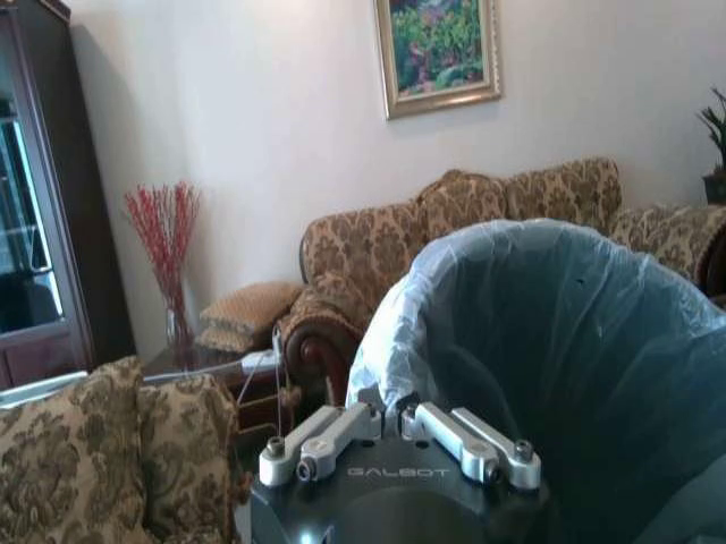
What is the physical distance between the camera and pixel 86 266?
6.634 feet

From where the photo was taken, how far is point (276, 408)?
1.69 meters

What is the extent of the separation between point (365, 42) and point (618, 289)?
2.45 metres

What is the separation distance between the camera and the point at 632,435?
0.835 ft

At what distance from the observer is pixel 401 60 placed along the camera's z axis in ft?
8.04

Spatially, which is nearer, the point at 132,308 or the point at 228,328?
the point at 228,328

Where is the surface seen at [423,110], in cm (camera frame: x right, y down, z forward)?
(37.5, -84.4, 251.4)

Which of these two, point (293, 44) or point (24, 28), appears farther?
point (293, 44)

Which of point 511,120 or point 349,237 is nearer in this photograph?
point 349,237

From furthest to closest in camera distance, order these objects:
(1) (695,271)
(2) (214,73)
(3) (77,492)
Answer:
(2) (214,73)
(1) (695,271)
(3) (77,492)

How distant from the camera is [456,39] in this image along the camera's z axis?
8.158 ft

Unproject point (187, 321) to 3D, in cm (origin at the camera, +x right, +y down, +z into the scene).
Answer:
(-117.3, 22.4, 238.0)

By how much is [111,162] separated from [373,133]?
1.67m

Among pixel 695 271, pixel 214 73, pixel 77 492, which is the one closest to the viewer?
pixel 77 492

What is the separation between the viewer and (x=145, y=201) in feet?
7.02

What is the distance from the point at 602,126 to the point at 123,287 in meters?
3.42

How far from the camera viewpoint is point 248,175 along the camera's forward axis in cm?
240.1

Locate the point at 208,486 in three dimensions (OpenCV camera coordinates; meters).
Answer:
(-0.436, 0.431, 0.994)

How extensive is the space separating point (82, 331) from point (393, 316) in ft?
7.63

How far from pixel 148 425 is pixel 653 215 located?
255.4 cm

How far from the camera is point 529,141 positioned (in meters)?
2.62

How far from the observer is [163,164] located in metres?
2.33

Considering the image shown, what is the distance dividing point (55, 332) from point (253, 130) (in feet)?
4.55
